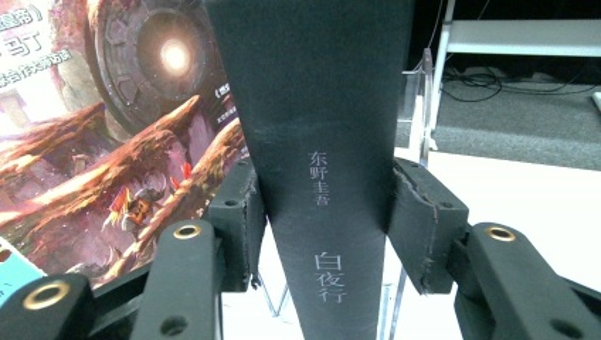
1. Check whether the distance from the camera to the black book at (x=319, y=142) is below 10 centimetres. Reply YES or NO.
YES
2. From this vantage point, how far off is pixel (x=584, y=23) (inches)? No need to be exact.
51 inches
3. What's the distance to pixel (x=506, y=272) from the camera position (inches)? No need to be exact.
2 inches
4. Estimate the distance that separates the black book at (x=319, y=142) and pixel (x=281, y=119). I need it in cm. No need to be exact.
1 centimetre
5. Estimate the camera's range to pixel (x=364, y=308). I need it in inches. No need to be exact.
5 inches
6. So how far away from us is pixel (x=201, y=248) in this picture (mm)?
64 millimetres
